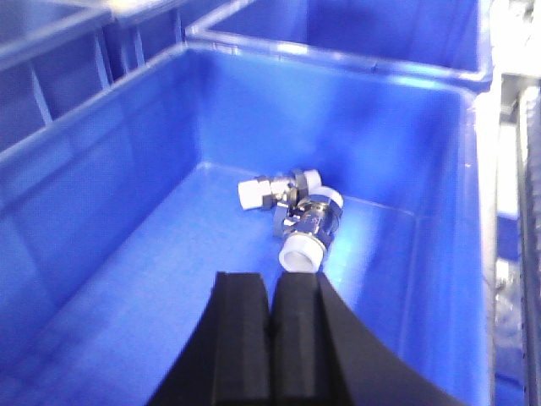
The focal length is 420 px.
Estimate depth: the spot at x=7, y=222. 11.3 inches
what is distance of the spot at x=161, y=106 to the camera 17.1 inches
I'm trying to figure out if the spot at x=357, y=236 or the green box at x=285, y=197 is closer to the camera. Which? green box not found
Any idea how far the blue box at x=102, y=169 is from the spot at x=169, y=363? 6.9 inches
